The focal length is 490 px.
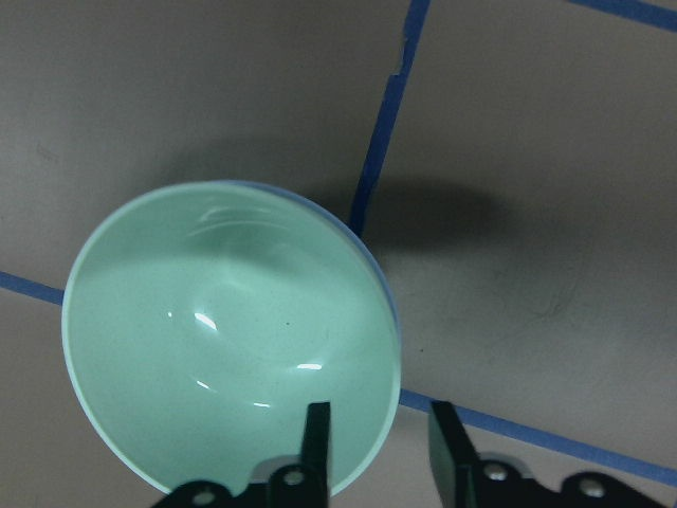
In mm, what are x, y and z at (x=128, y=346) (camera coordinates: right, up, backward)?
(-107, -46, -248)

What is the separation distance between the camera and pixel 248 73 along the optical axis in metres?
0.271

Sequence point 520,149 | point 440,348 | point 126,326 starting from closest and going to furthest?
point 126,326 → point 520,149 → point 440,348

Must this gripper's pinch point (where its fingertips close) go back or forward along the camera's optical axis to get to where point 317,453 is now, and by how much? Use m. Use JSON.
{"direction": "back", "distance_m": 0.035}

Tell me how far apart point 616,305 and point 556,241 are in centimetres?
5.1

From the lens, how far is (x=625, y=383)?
285 mm

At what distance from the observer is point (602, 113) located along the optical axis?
0.856ft

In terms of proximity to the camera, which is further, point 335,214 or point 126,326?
point 335,214

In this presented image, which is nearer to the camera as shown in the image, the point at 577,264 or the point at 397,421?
the point at 577,264

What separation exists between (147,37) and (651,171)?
0.935 feet

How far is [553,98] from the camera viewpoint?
0.858 feet

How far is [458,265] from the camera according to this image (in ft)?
0.919

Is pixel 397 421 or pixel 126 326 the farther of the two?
pixel 397 421

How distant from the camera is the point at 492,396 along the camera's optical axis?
11.50 inches

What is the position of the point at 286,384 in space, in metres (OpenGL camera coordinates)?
(-0.032, -0.074, -0.282)

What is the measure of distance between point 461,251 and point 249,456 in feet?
0.522

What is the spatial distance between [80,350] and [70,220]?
0.337 feet

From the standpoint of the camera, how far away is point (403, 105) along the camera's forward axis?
26.8 cm

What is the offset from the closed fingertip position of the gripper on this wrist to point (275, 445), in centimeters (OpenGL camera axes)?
(-4.7, -4.2, -9.7)

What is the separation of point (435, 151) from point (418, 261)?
2.45 inches

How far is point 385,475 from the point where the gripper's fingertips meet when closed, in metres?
0.166

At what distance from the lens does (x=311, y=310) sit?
279 mm

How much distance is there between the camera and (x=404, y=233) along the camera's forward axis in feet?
0.916

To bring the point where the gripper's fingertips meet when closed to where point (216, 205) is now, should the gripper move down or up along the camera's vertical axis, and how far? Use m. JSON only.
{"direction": "up", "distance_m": 0.081}

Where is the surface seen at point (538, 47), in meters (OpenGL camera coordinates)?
(0.104, 0.110, -0.258)

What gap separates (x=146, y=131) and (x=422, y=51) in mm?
160

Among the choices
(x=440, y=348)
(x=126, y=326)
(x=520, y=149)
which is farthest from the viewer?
(x=440, y=348)
